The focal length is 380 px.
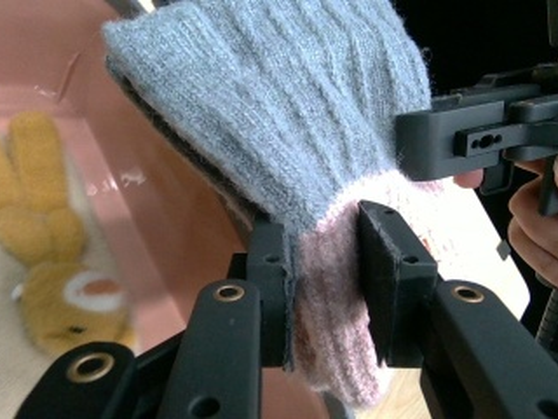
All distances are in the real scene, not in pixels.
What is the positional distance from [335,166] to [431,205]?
0.044 m

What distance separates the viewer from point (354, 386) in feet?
0.382

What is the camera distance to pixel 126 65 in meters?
0.081

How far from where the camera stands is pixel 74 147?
8.92 inches

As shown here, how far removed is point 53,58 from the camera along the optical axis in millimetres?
212

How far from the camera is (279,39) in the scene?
0.112 meters

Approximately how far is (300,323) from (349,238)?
24mm

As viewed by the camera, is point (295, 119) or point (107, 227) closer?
point (295, 119)

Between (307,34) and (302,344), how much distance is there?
89 mm

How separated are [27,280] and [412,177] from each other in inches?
5.99

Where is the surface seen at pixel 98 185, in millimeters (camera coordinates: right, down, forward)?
(-106, -14, 226)

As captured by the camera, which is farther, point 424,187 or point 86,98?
point 86,98

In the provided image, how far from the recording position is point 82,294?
15.6 centimetres

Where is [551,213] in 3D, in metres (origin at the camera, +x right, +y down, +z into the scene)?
(0.119, 0.002, 0.160)

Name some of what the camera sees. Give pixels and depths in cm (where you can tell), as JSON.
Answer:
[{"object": "basket", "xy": [157, 217], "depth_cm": 21.7}, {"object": "yellow plush rabbit", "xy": [44, 236], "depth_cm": 16.9}, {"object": "glove", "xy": [288, 114]}]

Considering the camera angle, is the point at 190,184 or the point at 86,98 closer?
the point at 190,184

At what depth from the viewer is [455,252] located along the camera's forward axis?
0.119 metres

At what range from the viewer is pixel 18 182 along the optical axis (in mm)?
180
